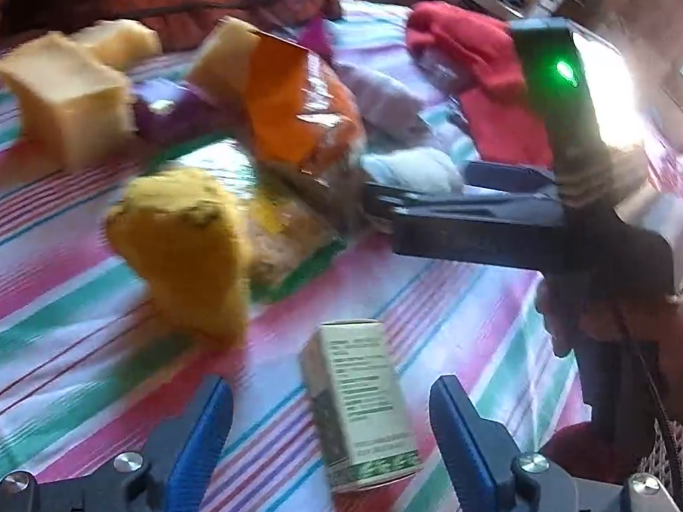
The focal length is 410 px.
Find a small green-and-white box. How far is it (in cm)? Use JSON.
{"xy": [358, 401], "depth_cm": 16.0}
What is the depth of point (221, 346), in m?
0.183
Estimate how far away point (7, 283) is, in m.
0.151
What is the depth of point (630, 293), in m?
0.127
